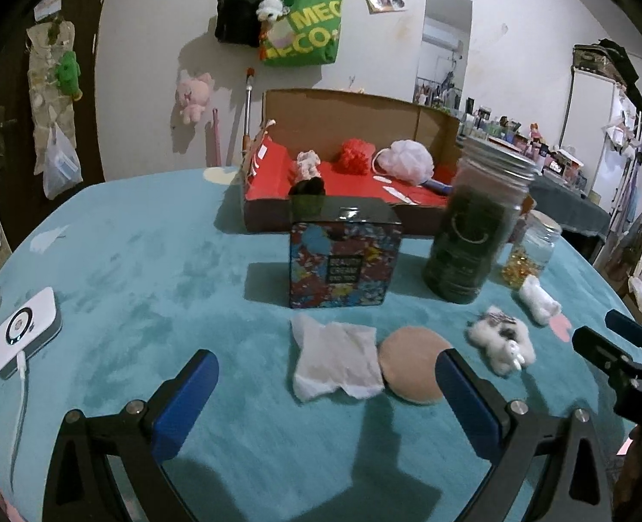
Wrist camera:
Need to know the nearer one: the patterned tin at (343, 261) or the round beige puff at (413, 369). Format: JSON -> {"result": "round beige puff"}
Depth order question: does the fluffy white plush at (502, 345) come after the open cardboard box at (351, 106) going away from the camera? Format: JSON -> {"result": false}
What's the z-distance of the pale bath pouf at (405, 165) from the camera in millimetres? Format: JSON -> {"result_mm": 393}
How far back from the lens is the crumpled white wad at (539, 299) in millimetres? Format: JSON -> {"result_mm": 177}
